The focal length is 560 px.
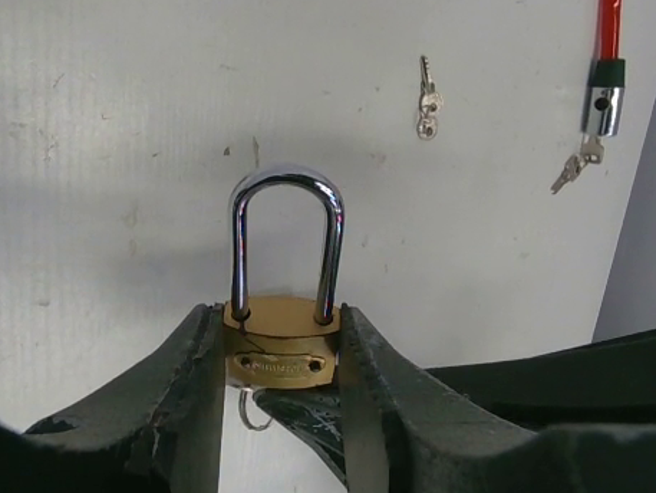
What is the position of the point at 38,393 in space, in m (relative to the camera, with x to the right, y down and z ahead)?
(-0.118, 0.060, 0.219)

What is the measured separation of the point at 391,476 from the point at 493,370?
0.107 m

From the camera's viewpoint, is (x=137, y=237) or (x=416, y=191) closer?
(x=137, y=237)

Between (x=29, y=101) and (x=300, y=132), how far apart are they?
0.128m

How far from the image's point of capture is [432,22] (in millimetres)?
327

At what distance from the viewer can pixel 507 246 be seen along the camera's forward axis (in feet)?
1.483

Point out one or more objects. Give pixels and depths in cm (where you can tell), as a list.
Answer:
- closed steel shackle [286, 194]
- small brass padlock [284, 337]: 13.9 cm
- small wire ring [249, 416]

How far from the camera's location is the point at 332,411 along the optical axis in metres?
0.160

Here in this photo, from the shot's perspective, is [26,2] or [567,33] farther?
[567,33]

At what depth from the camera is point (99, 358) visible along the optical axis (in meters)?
0.234

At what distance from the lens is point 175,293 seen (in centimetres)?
25.3

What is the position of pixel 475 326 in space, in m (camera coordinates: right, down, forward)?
(0.115, 0.063, 0.451)

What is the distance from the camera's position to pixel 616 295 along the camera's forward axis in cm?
64.6

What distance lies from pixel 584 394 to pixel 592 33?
38.3cm

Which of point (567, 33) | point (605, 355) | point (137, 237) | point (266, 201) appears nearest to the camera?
point (605, 355)

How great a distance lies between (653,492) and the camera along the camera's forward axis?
1.28 inches

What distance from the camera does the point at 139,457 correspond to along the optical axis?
0.206 feet

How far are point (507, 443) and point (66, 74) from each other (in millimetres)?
194
